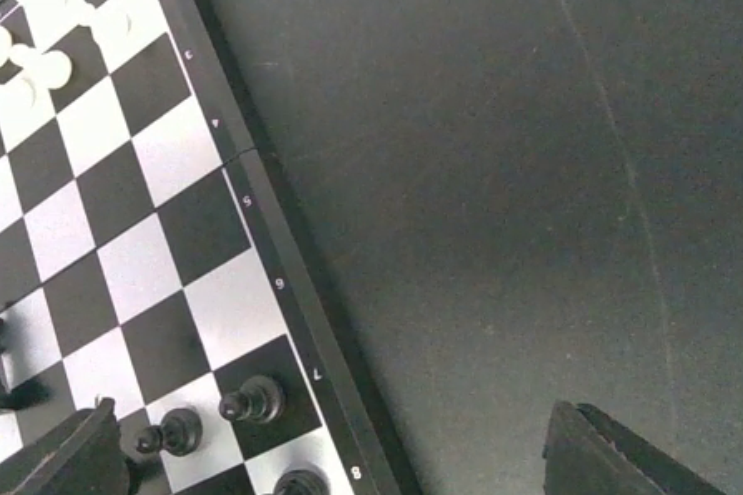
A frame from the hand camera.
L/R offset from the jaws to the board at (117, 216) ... left by 8.2 centimeters
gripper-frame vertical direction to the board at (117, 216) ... down
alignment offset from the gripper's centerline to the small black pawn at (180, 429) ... left by 4.9 centimeters; down by 8.6 centimeters
